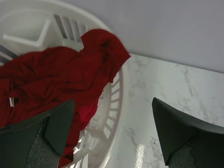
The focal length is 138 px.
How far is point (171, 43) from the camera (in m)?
0.369
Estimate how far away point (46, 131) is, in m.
0.088
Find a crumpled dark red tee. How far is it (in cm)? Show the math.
Location: (63, 77)
Endpoints: (12, 60), (97, 107)
Span in the image = √((97 − 12)² + (107 − 60)²) = 97 px
Real span ≈ 25.7 cm
Depth = focal length × real span ÷ span in the image = 138 × 25.7 ÷ 97 = 36.6 cm
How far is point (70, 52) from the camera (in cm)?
37.7
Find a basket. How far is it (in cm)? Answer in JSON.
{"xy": [21, 21], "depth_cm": 32.5}
